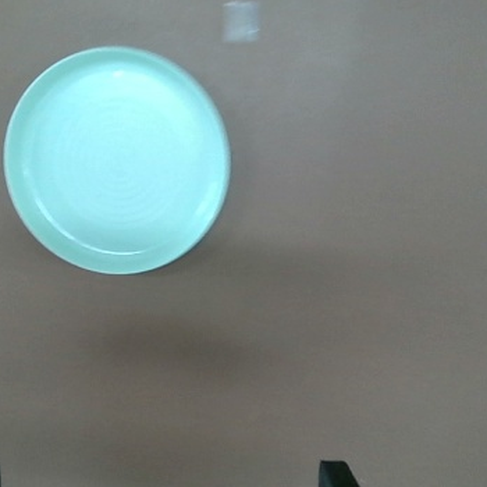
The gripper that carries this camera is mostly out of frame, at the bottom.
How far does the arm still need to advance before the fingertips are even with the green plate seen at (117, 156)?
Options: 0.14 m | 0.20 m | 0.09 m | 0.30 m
0.30 m
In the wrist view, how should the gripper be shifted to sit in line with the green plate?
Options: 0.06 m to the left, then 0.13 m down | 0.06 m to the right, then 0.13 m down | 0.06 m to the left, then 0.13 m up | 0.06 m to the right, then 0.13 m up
0.06 m to the left, then 0.13 m up
